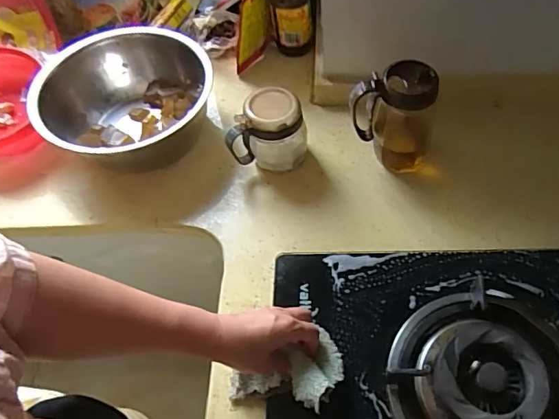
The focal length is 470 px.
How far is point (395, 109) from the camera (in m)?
0.618
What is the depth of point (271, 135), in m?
0.645
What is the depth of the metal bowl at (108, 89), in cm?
71.5
